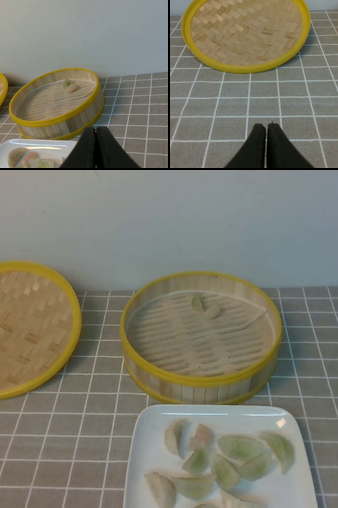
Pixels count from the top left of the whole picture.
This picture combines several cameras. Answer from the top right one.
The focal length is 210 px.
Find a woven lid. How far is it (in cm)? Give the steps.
Pixel: (245, 32)
Endpoints: (183, 36), (307, 36)
Apparent span = 307 - 183 = 124 px
Physical span ≈ 23.6 cm
Distance = focal length · physical span / apparent span = 210 · 23.6 / 124 = 40.0 cm
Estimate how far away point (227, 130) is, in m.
0.280
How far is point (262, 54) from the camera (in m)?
0.399
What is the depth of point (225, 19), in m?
0.450
